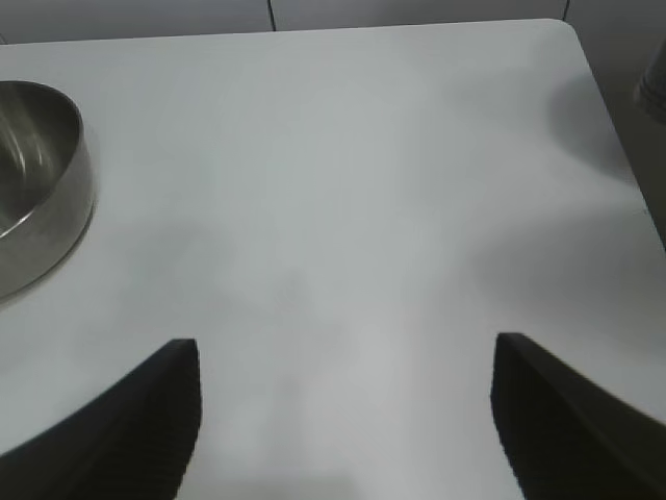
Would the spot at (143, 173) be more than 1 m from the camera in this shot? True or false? false
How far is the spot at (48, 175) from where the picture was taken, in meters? I'd estimate 0.471 m.
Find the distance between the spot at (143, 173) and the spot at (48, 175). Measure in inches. Looks like 3.1 in.
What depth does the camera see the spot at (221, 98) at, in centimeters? It's 53.7 cm away.
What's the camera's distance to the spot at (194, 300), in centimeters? 39.4 cm.
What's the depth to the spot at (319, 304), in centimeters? 38.5 cm, roughly.
